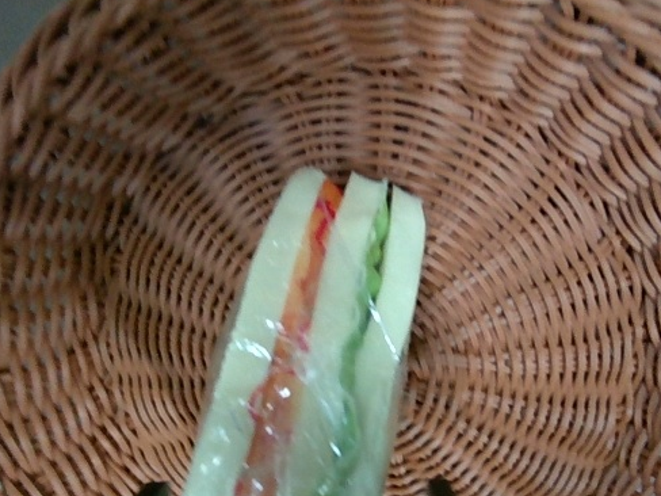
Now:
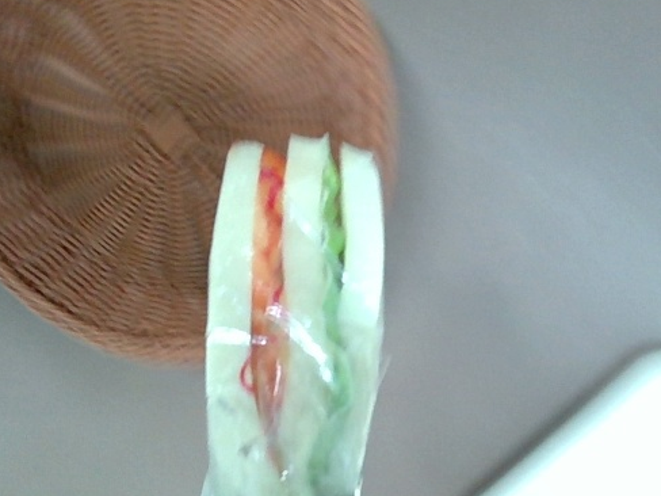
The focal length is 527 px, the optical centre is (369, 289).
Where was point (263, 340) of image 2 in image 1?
moved
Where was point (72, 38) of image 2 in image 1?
[249, 150]
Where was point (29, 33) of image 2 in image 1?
[183, 117]
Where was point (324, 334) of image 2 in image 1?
moved
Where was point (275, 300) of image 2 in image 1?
moved
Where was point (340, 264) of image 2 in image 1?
moved
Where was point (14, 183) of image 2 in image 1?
[52, 326]
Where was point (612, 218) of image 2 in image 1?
out of view
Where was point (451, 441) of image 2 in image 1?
out of view
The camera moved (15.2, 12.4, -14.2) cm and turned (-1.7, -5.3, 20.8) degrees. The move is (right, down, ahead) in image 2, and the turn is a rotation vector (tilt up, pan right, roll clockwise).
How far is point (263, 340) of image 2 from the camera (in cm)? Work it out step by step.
Same point in image 1: it moved, so can't triangulate
Estimated depth ≈ 11.9 cm
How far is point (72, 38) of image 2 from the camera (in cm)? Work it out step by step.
Same point in image 1: (249, 150)
Lens distortion: small
With the camera's turn undone = (249, 150) rotated by (1.7, 5.3, -20.8) degrees = (254, 179)
Shift in x = 254 − 72 = 182 px
Pixels from centre = 254 − 369 = -115 px
Depth = (focal length × move right − pixels from centre × move ahead) ÷ shift = (527 × 15.2 − (-115) × (-14.2)) ÷ 182 = (8010.4 − 1633) ÷ 182 = 6377.4 ÷ 182 = 35.0 cm
